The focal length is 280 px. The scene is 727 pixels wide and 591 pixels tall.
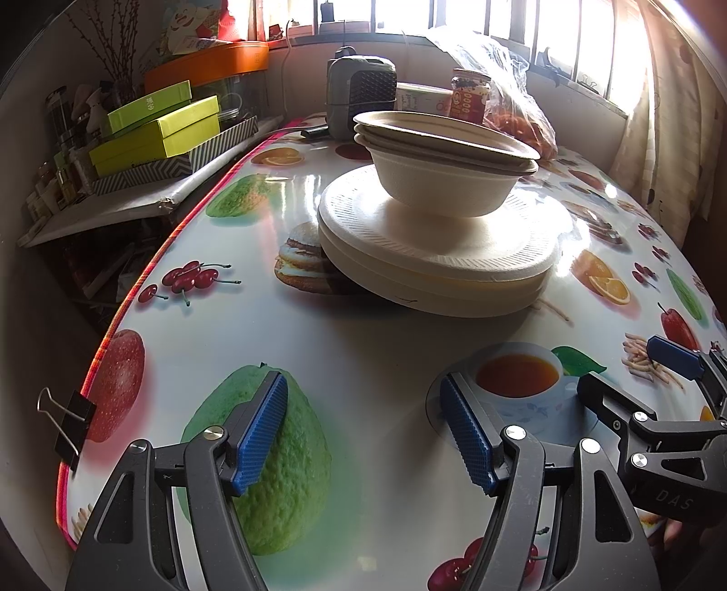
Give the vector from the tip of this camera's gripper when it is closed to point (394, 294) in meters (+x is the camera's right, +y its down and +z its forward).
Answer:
(0.017, -0.040, 0.010)

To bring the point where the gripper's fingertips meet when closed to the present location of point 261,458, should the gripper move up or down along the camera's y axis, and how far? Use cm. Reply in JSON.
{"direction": "down", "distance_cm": 1.8}

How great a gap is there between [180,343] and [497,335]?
0.18 m

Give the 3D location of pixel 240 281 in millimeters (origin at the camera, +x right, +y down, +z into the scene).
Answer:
(-79, -15, 169)

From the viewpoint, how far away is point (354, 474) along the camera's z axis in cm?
9.8

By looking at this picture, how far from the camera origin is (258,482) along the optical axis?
94mm

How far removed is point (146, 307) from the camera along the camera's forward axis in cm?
15.3

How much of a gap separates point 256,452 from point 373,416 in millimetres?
54

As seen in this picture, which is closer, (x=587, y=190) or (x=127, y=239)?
(x=587, y=190)

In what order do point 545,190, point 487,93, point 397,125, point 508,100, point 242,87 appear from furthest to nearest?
point 242,87, point 508,100, point 487,93, point 545,190, point 397,125

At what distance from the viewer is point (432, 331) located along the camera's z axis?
0.475ft

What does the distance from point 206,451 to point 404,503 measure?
0.251 feet

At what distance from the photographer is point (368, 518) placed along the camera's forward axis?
86 millimetres

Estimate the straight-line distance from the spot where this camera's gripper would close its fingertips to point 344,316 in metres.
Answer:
0.04

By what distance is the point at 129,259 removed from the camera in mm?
524

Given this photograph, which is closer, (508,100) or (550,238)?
(550,238)

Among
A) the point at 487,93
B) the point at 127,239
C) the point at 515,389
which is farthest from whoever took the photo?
the point at 127,239

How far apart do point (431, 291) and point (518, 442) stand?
8.3cm

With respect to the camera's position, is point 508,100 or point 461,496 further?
point 508,100

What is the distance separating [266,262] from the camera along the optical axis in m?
0.18

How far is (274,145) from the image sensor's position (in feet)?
1.16

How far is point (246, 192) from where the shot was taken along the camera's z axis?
249mm

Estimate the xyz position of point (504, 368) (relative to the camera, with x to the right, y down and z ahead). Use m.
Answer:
(0.074, 0.032, 0.129)

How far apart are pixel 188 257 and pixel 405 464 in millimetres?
202

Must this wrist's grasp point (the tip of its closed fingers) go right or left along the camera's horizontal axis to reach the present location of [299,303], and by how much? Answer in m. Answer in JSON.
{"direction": "left", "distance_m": 0.035}

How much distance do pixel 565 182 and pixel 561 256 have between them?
266 mm

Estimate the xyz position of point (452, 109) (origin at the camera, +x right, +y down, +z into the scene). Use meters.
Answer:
(0.151, -0.325, 0.362)
